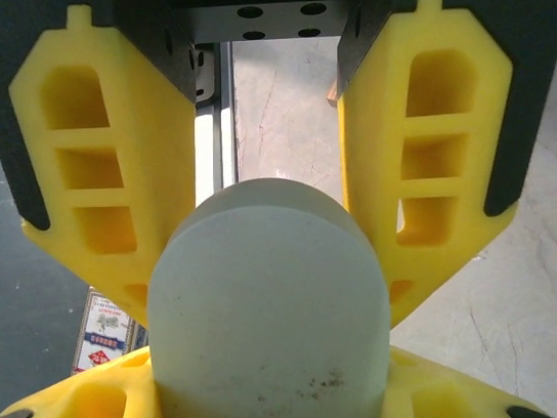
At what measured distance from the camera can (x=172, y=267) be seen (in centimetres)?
6.2

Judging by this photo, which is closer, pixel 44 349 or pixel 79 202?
pixel 79 202

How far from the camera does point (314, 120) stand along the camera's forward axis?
1.065 feet

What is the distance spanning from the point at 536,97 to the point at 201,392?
0.229 ft

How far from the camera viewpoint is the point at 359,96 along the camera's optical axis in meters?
0.08

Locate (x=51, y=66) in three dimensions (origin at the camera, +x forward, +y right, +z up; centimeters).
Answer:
(6.0, -3.4, 2.2)

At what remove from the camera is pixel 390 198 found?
2.72 inches

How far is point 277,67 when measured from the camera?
350mm

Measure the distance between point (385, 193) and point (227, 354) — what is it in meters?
0.04

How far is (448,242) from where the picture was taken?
0.07 m

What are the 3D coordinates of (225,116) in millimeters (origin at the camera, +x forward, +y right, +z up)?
(359, -47, 83)

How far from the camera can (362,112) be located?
7.5 cm

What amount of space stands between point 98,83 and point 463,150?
0.06 meters

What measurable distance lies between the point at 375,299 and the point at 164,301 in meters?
0.03

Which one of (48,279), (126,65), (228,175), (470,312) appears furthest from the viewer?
(48,279)

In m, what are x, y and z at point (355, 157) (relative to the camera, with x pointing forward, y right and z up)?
(0.082, 0.016, 0.010)

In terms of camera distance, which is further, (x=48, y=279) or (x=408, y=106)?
(x=48, y=279)

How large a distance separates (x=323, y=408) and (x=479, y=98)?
5.4cm

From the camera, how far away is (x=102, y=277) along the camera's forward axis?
0.07m

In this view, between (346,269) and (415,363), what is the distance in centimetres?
3.1

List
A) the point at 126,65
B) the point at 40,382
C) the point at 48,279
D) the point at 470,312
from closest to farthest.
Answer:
the point at 126,65
the point at 470,312
the point at 40,382
the point at 48,279

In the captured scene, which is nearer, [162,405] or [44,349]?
[162,405]

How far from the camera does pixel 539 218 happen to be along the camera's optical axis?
0.25 m
